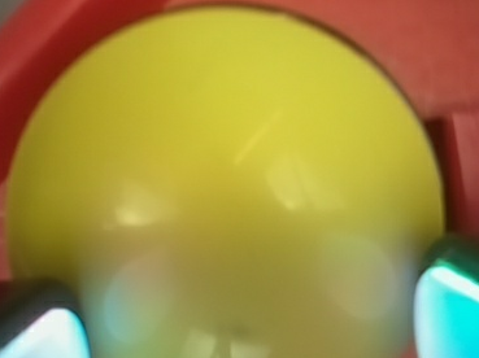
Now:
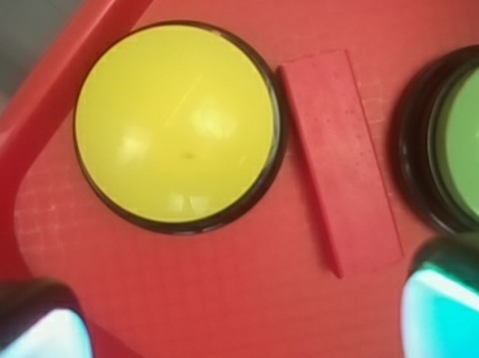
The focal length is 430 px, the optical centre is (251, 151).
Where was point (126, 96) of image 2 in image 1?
[114, 148]
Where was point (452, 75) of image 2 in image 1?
out of view
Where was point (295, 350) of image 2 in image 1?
out of view
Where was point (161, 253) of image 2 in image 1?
out of view
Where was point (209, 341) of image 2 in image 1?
out of view
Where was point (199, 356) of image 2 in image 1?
out of view
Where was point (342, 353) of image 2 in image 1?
out of view
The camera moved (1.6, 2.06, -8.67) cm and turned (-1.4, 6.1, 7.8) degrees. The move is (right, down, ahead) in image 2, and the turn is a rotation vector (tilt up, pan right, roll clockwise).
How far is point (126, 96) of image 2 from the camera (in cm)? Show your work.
Match in image 1: (114, 148)
Lens distortion: small
With the camera's turn undone = (114, 148) rotated by (1.4, -6.1, -7.8) degrees = (62, 160)
Disparity in x = 62 − 126 = -64 px
Pixels from centre = 62 − 251 = -189 px
Depth = (focal length × move right − pixels from centre × move ahead) / disparity = (430 × 1.6 − (-189) × (-8.67)) / (-64) = (688 − 1638.63) / (-64) = -950.63 / (-64) = 14.9 cm
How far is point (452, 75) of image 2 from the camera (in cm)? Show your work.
Match in image 1: out of view, so can't triangulate
Depth ≈ 16.9 cm
